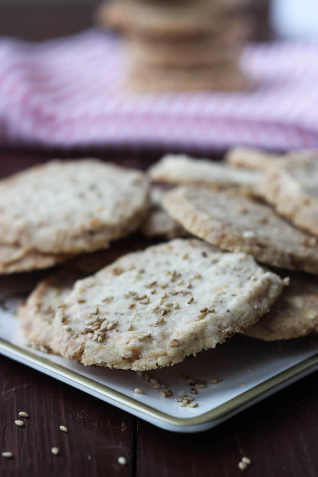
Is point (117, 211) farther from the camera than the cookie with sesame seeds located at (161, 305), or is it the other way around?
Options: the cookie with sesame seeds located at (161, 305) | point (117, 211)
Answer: point (117, 211)
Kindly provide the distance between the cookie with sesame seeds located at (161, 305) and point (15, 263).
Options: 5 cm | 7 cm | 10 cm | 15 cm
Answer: 7 cm
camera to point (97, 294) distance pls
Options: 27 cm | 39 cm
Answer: 27 cm
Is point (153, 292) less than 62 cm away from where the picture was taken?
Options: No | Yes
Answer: Yes
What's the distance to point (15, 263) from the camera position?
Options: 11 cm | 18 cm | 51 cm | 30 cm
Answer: 30 cm
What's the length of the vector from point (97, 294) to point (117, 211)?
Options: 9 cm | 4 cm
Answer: 4 cm
